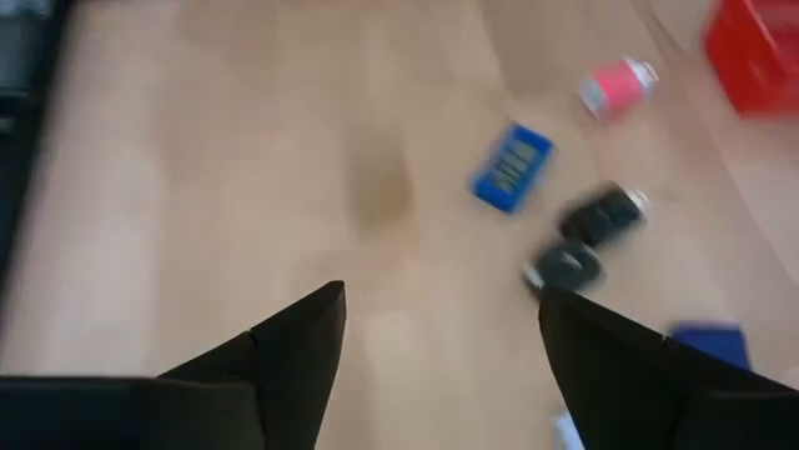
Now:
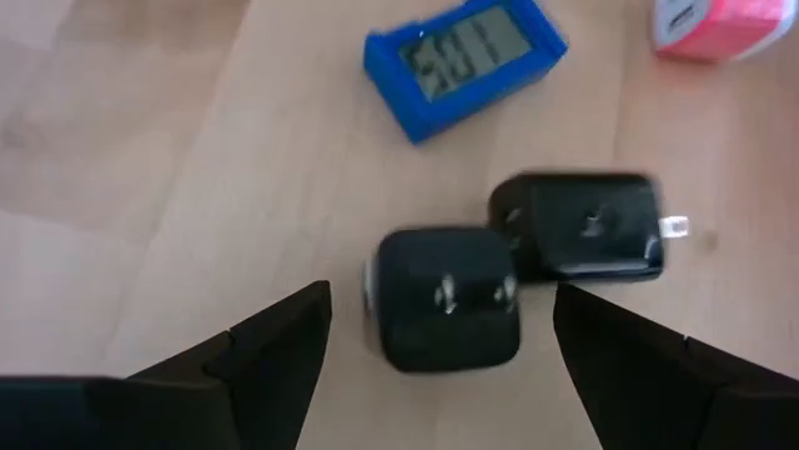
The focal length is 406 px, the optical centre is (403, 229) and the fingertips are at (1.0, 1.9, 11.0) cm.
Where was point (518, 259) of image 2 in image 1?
[583, 242]
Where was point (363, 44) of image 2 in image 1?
[465, 181]
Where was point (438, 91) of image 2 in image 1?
[511, 188]
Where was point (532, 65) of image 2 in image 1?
[540, 157]
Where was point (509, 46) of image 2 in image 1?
[528, 154]
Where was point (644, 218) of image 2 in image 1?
[624, 206]
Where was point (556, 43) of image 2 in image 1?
[547, 144]
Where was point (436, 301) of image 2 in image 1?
[573, 266]
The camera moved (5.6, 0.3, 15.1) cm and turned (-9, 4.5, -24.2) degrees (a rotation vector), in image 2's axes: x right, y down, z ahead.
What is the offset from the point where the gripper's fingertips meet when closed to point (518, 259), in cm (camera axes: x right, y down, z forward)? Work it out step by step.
Match in image 1: (583, 242)
Lens distortion: small, but the point shifts too little to triangulate reliably
Estimated depth: about 11.1 cm
Right of the camera = (x - centre x) * depth / focal length = (518 - 403) * 11.1 / 406 = 3.1 cm
Down from the camera = (y - centre y) * depth / focal length = (259 - 229) * 11.1 / 406 = 0.8 cm
Offset = (right, down, depth) - fingertips = (3.1, 0.8, 11.1) - (1.0, 1.9, 11.0) = (2.1, -1.1, 0.1) cm
Between the fingers? maybe
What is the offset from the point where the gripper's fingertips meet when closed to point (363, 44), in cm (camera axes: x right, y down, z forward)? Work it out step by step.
Match in image 1: (465, 181)
Lens distortion: small
Corrected for the turn = (465, 181) rotated by (9, -4.5, 24.2) degrees = (463, 141)
Shift in x = 463 - 363 = 100 px
Pixels from centre = 463 - 403 = 60 px
Depth = (focal length * move right - pixels from centre * move ahead) / shift = (406 * 5.6 - 60 * 15.1) / 100 = (2273.6 - 906) / 100 = 1367.6 / 100 = 13.7 cm
Right of the camera = (x - centre x) * depth / focal length = (363 - 403) * 13.7 / 406 = -1.3 cm
Down from the camera = (y - centre y) * depth / focal length = (44 - 229) * 13.7 / 406 = -6.2 cm
Offset = (right, down, depth) - fingertips = (-1.3, -6.2, 13.7) - (1.0, 1.9, 11.0) = (-2.3, -8.1, 2.7) cm
Between the fingers? no
